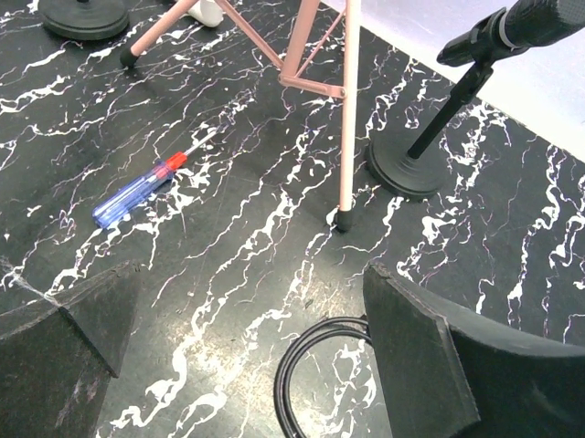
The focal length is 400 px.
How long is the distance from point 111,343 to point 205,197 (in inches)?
13.27

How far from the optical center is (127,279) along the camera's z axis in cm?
13.2

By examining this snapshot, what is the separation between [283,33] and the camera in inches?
24.46

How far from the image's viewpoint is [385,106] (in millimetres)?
596

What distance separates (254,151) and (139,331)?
0.25 metres

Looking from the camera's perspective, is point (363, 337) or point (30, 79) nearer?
point (363, 337)

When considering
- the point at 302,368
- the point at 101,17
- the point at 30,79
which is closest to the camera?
the point at 302,368

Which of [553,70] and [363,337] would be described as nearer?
[363,337]

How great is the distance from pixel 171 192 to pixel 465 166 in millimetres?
407

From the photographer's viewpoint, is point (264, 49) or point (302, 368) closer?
point (302, 368)

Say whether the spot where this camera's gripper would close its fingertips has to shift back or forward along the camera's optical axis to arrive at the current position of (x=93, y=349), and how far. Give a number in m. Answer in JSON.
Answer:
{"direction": "back", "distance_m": 0.044}

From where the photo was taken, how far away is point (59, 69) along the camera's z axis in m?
0.48

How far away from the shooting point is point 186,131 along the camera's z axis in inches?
18.99

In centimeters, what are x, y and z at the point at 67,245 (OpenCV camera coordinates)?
(-22.4, 2.7, 37.9)

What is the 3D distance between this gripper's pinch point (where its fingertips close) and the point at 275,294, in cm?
26.9

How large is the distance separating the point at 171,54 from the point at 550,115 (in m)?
0.59

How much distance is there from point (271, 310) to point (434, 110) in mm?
413

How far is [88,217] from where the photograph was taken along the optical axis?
39.9cm

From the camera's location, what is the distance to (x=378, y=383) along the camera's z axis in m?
0.39

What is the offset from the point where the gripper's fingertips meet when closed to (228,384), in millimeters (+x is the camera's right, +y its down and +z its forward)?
(-43, 133, 209)

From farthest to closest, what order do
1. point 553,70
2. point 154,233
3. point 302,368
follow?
point 553,70, point 154,233, point 302,368

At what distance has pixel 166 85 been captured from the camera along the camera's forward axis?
510mm

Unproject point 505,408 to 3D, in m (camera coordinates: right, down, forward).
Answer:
(0.033, 0.030, 0.063)

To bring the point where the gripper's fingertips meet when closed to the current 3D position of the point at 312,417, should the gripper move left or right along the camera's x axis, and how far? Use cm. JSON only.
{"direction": "right", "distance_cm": 3.4}

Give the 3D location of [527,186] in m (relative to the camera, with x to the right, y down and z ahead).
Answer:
(0.338, -0.047, 0.587)

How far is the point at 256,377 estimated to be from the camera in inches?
14.43

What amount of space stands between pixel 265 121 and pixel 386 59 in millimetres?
263
